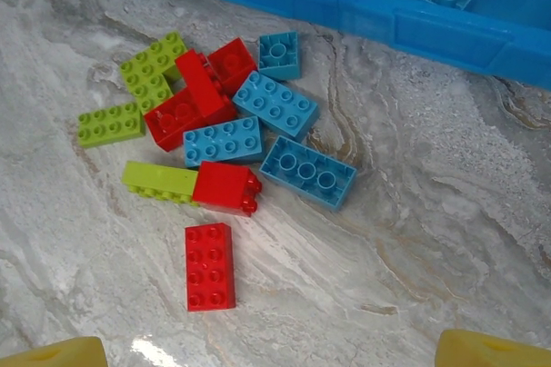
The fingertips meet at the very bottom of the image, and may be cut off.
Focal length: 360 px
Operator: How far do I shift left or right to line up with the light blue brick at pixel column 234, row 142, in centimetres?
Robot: left 2.6 cm
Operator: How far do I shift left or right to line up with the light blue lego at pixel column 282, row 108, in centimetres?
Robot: right 1.2 cm
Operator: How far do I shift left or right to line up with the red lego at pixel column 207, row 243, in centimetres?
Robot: left 4.5 cm
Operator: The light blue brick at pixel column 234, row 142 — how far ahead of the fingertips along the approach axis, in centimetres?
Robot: approximately 20.4 cm
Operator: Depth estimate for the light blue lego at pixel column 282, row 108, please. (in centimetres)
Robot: approximately 27.6 cm
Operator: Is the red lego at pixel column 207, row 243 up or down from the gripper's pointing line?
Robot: down
